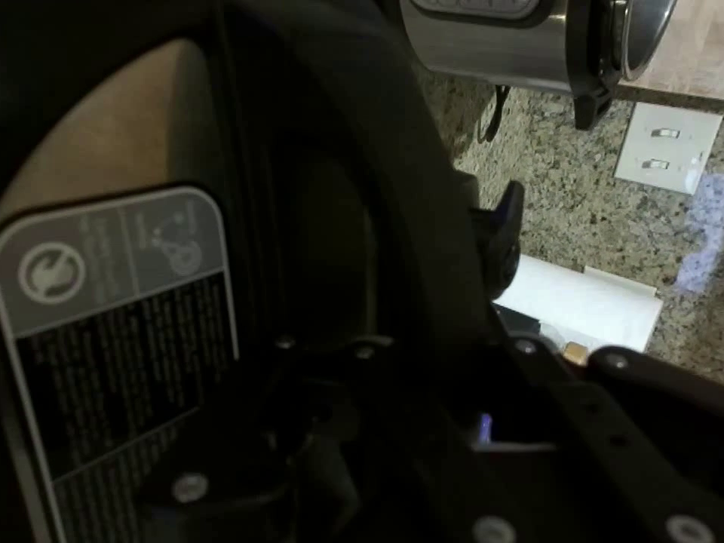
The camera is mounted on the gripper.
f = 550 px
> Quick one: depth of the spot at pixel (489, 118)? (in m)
about 0.75 m
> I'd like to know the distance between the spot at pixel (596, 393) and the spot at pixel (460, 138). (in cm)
about 63 cm
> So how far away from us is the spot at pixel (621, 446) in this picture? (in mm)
about 88 mm
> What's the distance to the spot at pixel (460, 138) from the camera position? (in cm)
about 69 cm
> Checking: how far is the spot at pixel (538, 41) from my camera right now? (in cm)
about 38 cm
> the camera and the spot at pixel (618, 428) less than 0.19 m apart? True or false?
true
